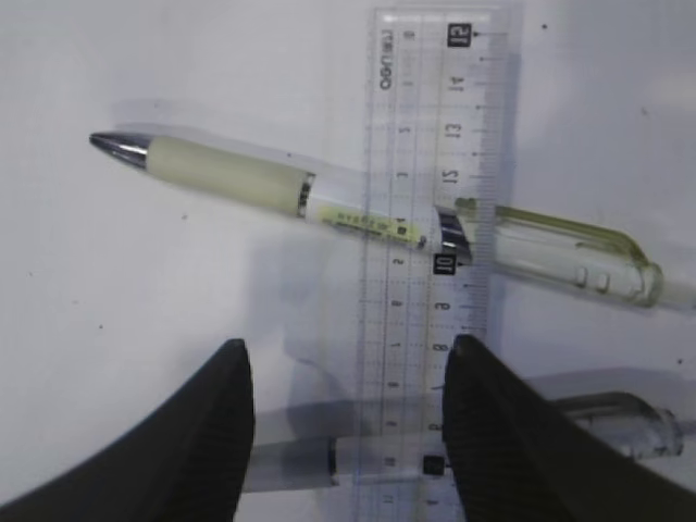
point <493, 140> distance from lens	119 millimetres
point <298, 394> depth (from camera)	145 millimetres
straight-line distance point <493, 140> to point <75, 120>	106 millimetres
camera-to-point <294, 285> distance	141 millimetres
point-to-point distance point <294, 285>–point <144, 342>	45 millimetres
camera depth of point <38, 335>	151 millimetres
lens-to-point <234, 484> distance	103 millimetres
